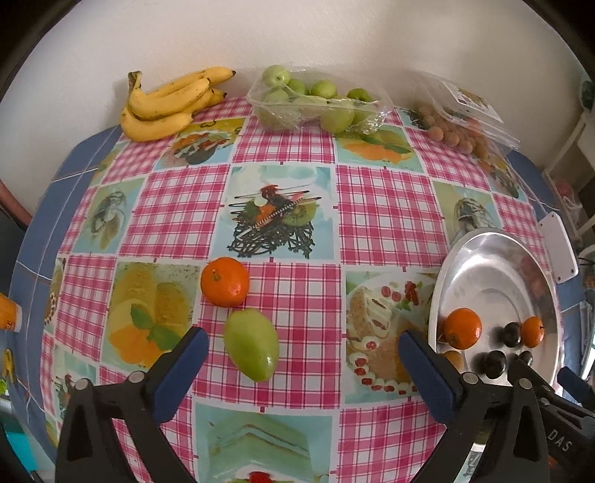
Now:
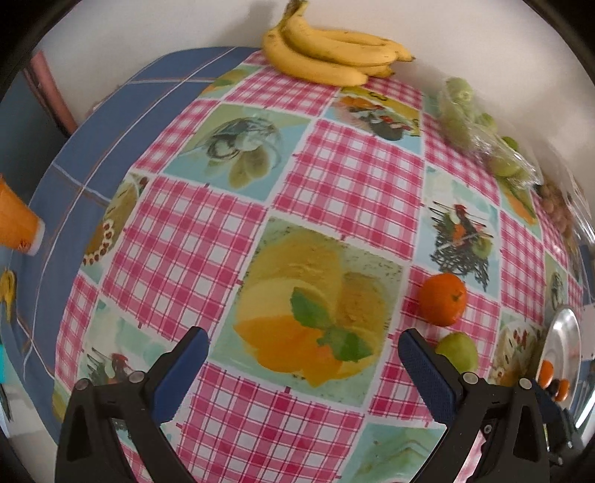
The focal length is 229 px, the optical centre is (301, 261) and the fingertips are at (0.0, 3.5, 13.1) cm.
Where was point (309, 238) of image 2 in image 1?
[136, 268]
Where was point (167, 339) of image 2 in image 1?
[84, 356]
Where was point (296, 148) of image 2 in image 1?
[134, 206]
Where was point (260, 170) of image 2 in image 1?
[115, 232]
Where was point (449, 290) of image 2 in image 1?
[210, 273]
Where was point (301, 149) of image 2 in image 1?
[137, 205]
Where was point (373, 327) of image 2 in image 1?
[180, 320]
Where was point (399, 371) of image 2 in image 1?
[210, 356]
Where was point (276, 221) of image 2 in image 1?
[120, 264]
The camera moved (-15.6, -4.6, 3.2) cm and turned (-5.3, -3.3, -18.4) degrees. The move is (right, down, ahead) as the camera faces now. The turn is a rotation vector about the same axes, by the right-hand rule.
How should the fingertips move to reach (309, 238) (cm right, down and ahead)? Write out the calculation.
In image 1: (136, 268)
Lens distortion: too large to triangulate
Depth by eye ≈ 16.8 cm
Right of the camera = (x - centre x) · depth / focal length = (309 - 301) · 16.8 / 229 = 0.6 cm
Down from the camera = (y - centre y) · depth / focal length = (238 - 261) · 16.8 / 229 = -1.7 cm
From the fingertips = (right, down, depth) - fingertips = (0.6, -1.7, 16.8) - (0.0, 3.5, 13.1) = (0.6, -5.2, 3.7) cm
Would the fingertips close on that exact spot? no
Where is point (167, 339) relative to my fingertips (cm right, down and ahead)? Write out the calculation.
In image 1: (84, 356)
Lens distortion: large, but it mostly cancels out here
With the camera's turn undone = (84, 356) rotated by (5.3, 3.3, 18.4) degrees = (97, 263)
Disparity in y = 263 - 339 = -76 px
Pixels from centre = 263 - 261 = 2 px
Depth = (focal length · move down - pixels from centre · move ahead) / disparity = (229 · (-4.6) - 2 · 3.2) / (-76) = (-1053.4 - 6.4) / (-76) = -1059.8 / (-76) = 13.9 cm
Right of the camera ≈ -9.7 cm
Down from the camera ≈ 5.7 cm
From the fingertips = (right, down, depth) - fingertips = (-9.7, 5.7, 13.9) - (0.0, 3.5, 13.1) = (-9.7, 2.2, 0.8) cm
Would the fingertips close on that exact spot? no
